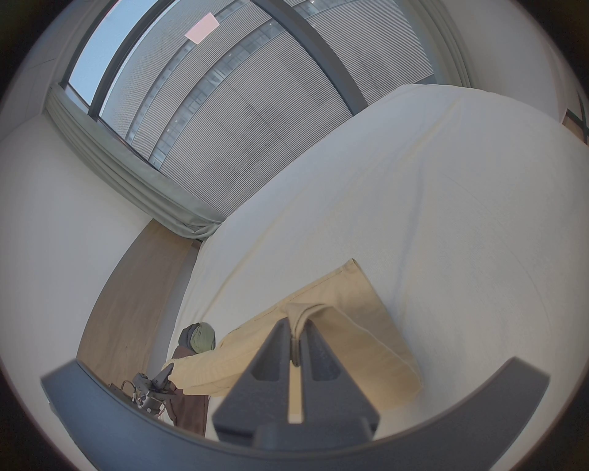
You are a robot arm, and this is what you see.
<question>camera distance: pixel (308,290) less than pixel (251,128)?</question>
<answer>yep</answer>
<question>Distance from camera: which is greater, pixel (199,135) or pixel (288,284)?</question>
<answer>pixel (199,135)</answer>
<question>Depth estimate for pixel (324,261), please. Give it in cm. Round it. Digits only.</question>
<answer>35</answer>
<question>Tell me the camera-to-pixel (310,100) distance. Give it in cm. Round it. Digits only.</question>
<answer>84</answer>
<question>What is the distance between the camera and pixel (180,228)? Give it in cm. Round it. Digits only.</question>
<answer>107</answer>
